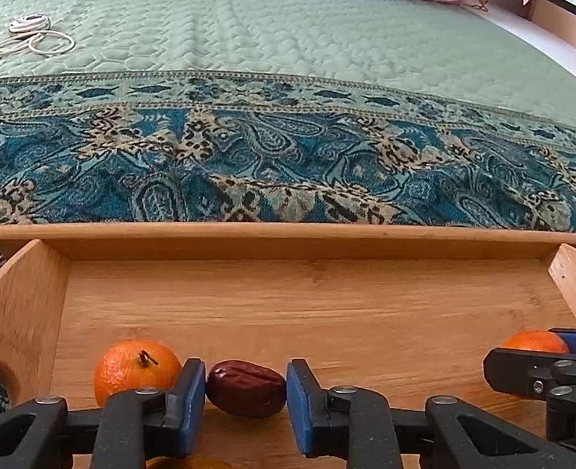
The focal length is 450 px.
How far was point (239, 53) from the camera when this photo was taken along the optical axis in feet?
1.680

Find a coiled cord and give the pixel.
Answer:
[33,38]

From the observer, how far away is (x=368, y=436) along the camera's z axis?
0.081 m

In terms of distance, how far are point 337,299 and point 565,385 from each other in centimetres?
12.2

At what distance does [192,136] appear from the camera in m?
0.332

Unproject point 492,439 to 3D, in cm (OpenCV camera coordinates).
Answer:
(4.4, 4.2, 8.2)

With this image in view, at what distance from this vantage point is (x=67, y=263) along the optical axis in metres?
0.209

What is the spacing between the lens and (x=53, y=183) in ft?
0.873

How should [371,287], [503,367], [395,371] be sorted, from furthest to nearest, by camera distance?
[371,287] > [395,371] > [503,367]

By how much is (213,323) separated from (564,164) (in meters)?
0.443

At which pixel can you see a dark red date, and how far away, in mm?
[246, 388], 152 mm

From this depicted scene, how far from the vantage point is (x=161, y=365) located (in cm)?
15.3

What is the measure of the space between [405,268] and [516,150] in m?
0.274

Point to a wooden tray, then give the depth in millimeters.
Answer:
[312,236], 237 millimeters

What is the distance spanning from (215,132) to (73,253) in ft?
0.540

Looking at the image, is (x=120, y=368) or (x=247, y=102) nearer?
(x=120, y=368)

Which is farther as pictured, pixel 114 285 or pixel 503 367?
pixel 114 285

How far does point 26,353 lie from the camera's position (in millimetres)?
161

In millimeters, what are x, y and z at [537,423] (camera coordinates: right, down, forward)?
(126, 90, 186)

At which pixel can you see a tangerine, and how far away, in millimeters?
(137, 368), 148 millimeters

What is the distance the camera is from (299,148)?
0.339 meters
